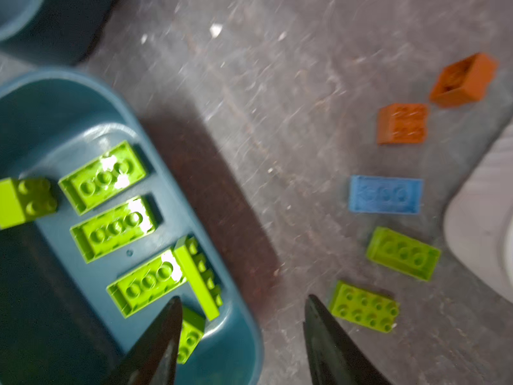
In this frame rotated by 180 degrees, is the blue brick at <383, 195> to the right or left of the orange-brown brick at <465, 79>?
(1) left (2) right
2
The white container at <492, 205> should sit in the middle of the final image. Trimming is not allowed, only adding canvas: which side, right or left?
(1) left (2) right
2
